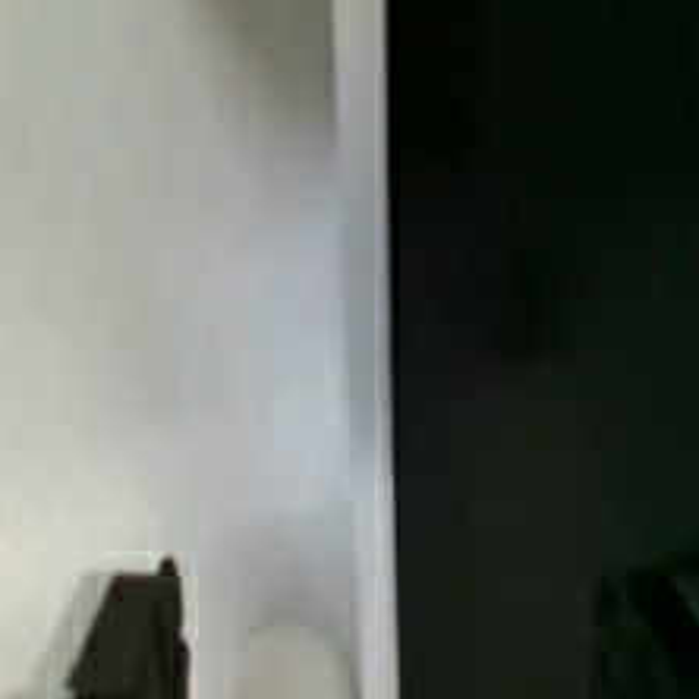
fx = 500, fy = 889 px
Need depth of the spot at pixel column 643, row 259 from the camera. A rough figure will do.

Roughly 10cm.

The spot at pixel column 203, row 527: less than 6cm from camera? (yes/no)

No.

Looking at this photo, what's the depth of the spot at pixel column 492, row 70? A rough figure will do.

Roughly 9cm.

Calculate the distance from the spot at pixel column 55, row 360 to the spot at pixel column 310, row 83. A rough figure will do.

Roughly 6cm.

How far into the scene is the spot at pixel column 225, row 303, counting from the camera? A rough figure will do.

Roughly 10cm.

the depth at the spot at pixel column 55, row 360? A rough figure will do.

Roughly 10cm.

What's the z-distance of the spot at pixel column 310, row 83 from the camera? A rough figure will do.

Roughly 9cm.

